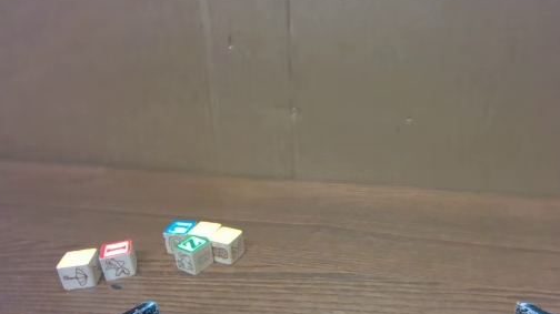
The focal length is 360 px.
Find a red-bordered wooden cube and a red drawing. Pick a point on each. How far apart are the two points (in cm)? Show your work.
Red-bordered wooden cube: pixel (119, 263), depth ≈ 39.4 cm
Red drawing: pixel (82, 276), depth ≈ 38.1 cm
Gap across the image ≈ 3.4 cm
Depth gap = 39.4 - 38.1 = 1.3 cm
Distance = sqrt(gap across the image^2 + depth gap^2) = sqrt(3.4^2 + 1.3^2) = 3.6 cm
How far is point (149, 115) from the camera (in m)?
0.658
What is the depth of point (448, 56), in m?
0.529
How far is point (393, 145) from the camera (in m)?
0.599
